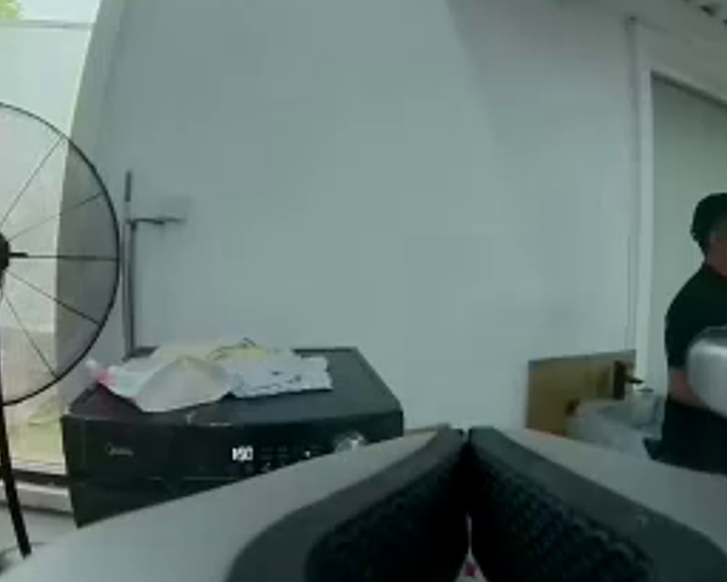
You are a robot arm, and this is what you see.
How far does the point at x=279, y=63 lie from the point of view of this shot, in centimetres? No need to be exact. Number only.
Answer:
135
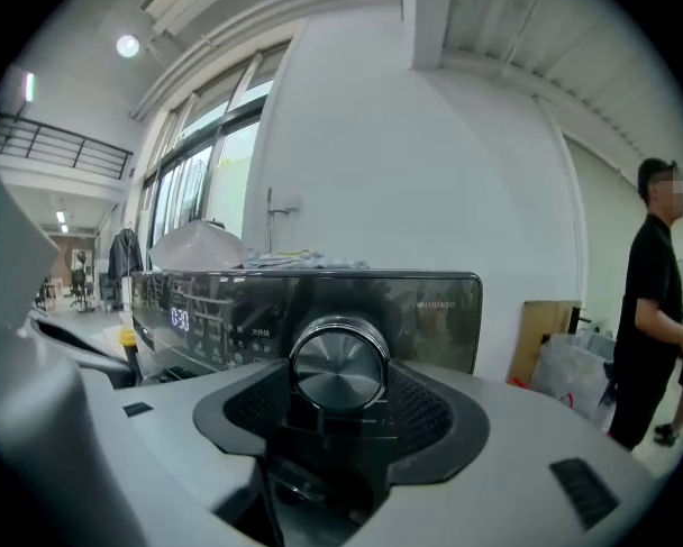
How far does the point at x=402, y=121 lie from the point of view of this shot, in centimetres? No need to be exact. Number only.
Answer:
78
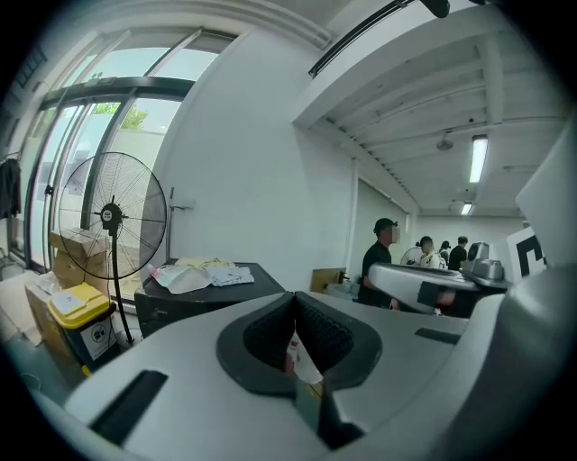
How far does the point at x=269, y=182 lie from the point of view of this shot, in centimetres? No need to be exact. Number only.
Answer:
126
